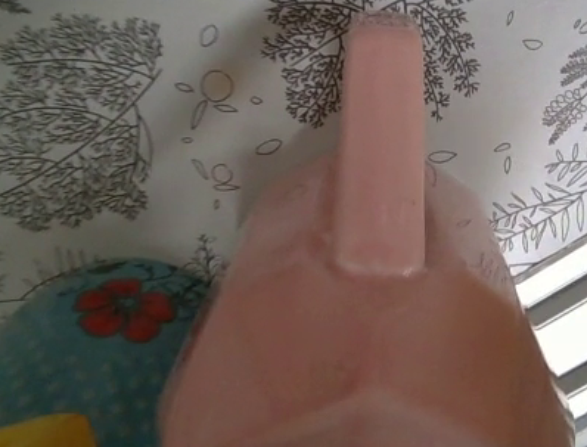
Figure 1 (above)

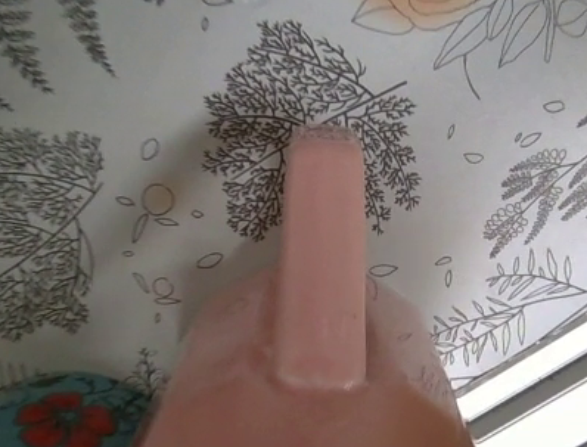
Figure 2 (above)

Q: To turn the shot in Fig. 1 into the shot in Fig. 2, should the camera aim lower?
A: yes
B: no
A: B
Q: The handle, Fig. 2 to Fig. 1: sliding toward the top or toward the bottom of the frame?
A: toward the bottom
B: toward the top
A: B
